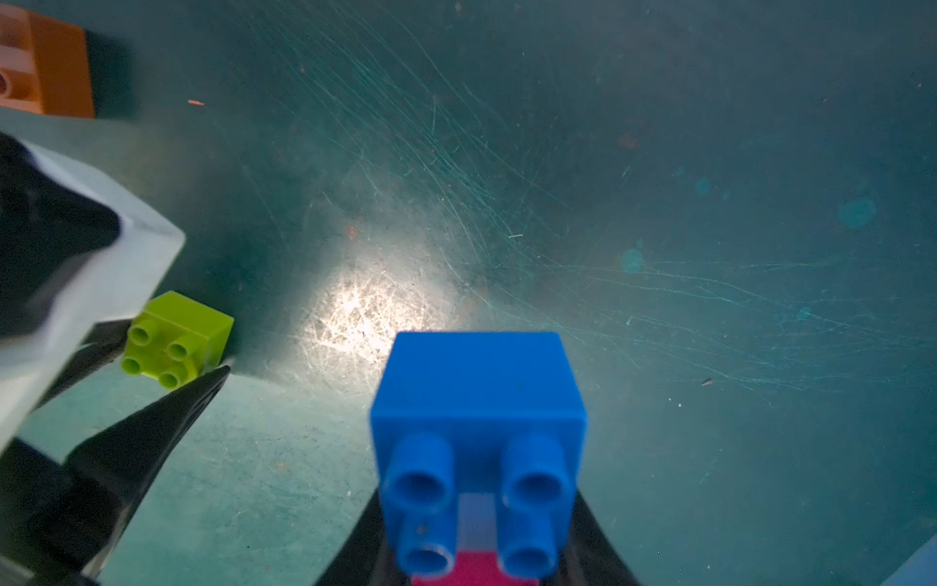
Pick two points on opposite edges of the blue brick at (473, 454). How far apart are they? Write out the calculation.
Actual size ≈ 4.0 cm
Opposite edges: (375, 454), (580, 455)
Size in pixels = √((580 − 375)² + (455 − 454)²) = 205 px
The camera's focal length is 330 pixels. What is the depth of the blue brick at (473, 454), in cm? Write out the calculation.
Distance from the camera = focal length × actual size / size in pixels = 330 × 4.0 / 205 = 6.4 cm
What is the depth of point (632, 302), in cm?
17.8
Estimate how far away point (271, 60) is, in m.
0.14
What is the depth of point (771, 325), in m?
0.19
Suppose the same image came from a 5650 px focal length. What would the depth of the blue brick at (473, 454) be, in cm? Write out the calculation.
Distance from the camera = focal length × actual size / size in pixels = 5650 × 4.0 / 205 = 110.2 cm
